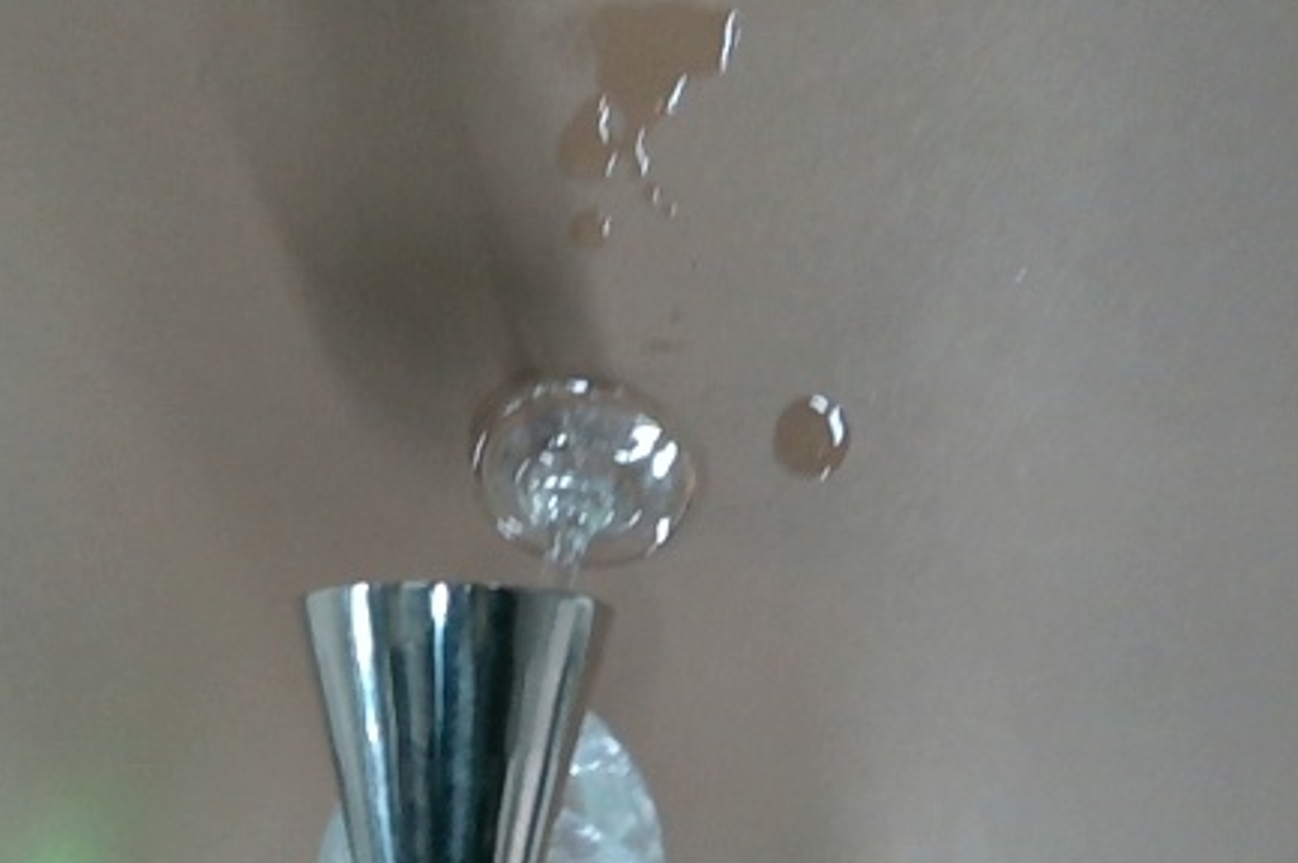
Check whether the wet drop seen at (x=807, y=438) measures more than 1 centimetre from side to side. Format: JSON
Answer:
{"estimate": true}
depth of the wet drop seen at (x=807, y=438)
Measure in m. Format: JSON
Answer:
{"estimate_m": 0.333}
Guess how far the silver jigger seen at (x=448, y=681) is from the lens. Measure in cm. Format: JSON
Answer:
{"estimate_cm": 13.4}
